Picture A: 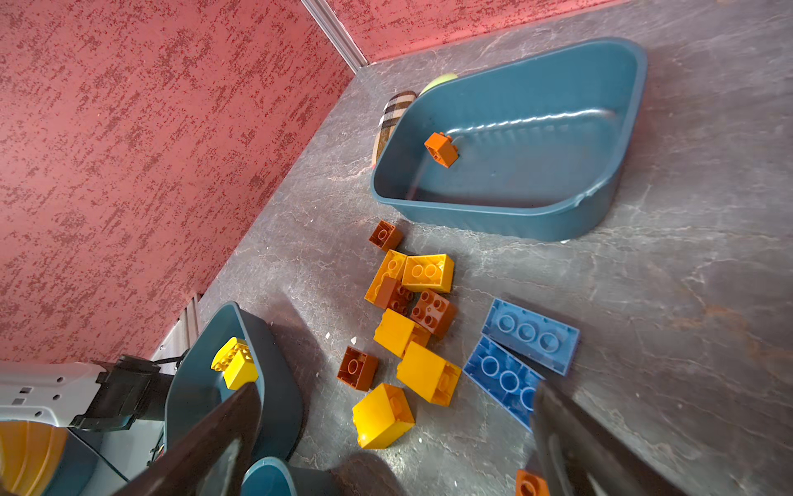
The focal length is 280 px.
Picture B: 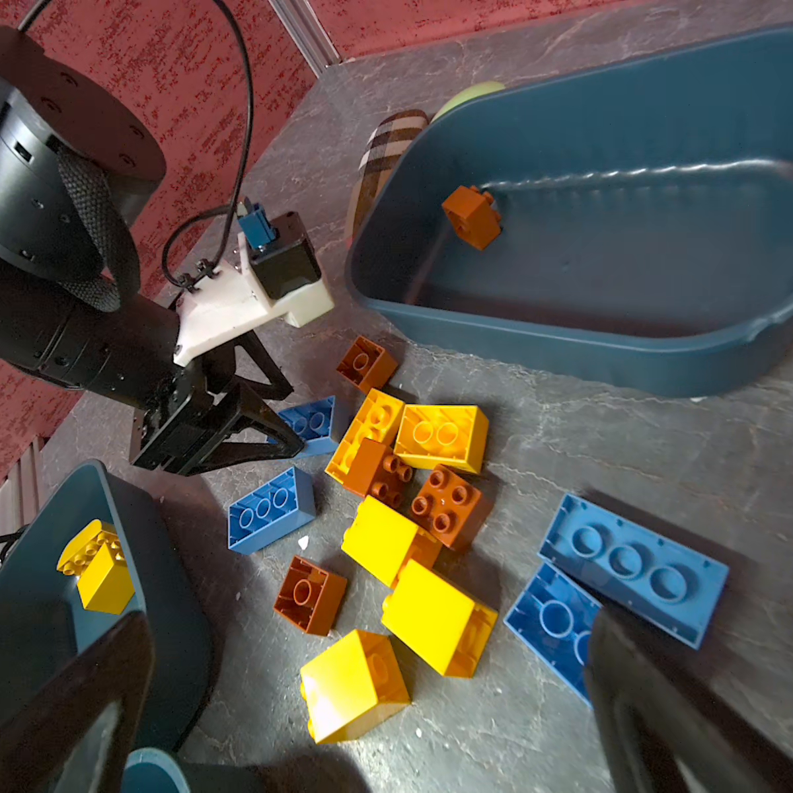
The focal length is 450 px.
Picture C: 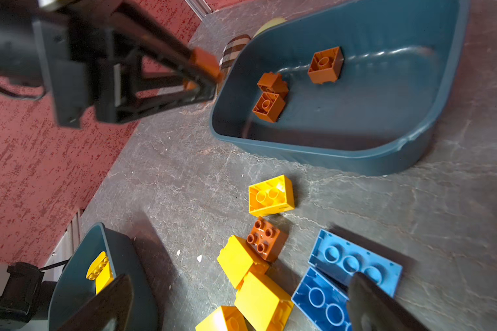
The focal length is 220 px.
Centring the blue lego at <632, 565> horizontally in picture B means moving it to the left.
